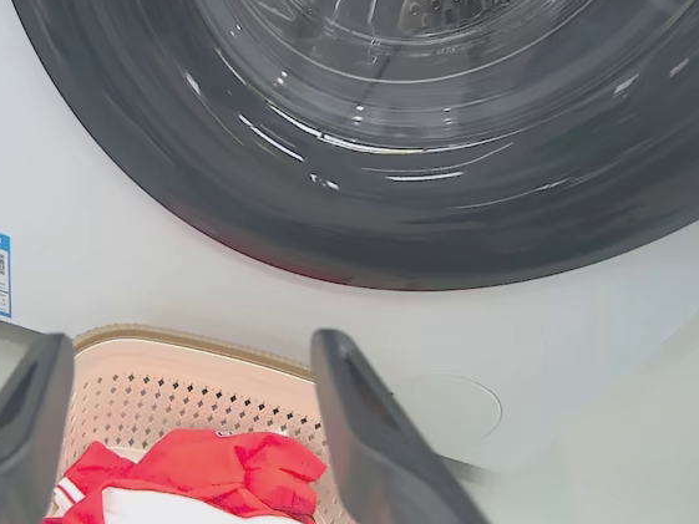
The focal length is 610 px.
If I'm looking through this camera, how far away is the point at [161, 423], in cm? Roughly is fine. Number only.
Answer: 47
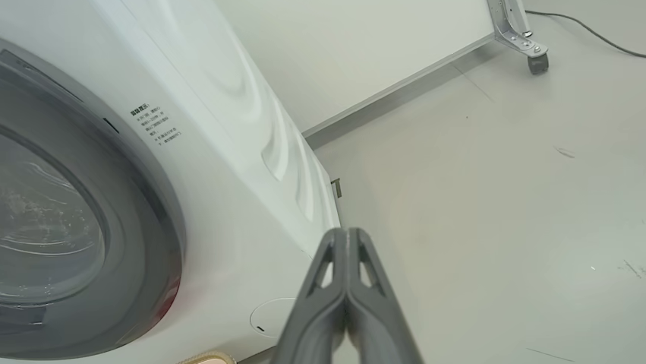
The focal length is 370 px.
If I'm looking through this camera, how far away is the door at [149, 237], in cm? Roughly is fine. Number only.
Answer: 44
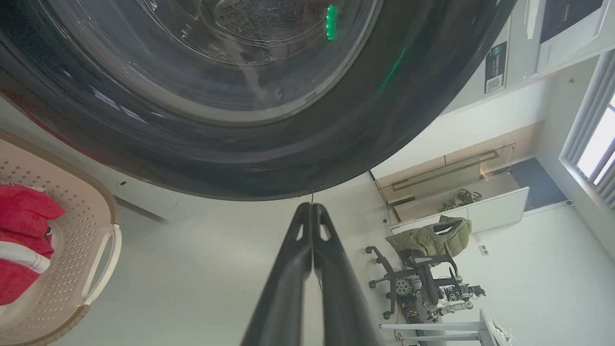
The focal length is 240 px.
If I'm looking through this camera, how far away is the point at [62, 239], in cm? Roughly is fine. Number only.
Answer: 32
